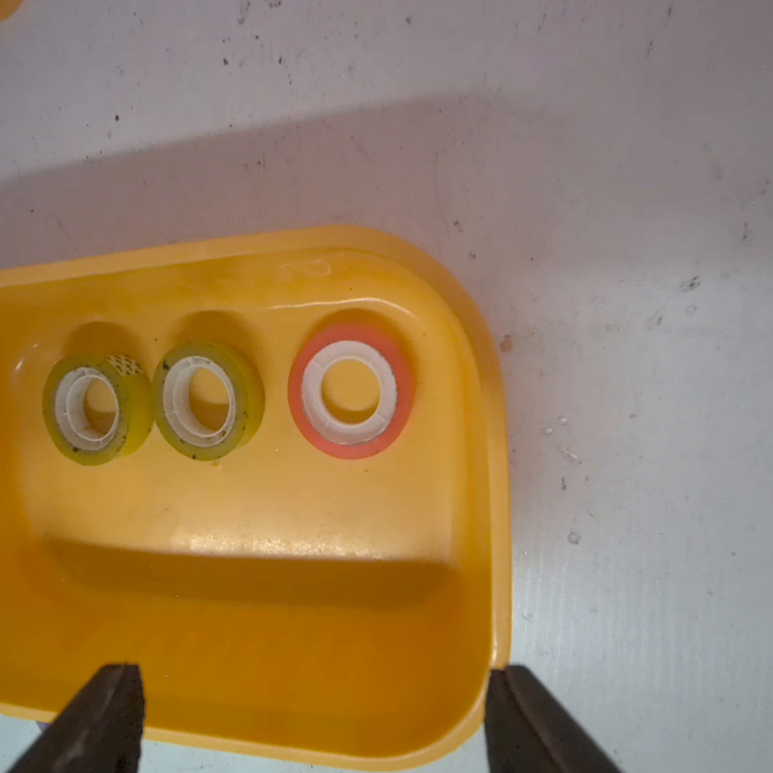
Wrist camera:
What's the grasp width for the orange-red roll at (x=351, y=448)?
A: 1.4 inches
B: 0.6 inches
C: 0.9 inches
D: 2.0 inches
D: 2.0 inches
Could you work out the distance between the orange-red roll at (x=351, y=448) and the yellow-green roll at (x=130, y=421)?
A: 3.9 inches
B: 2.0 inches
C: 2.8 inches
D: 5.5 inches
A: 3.9 inches
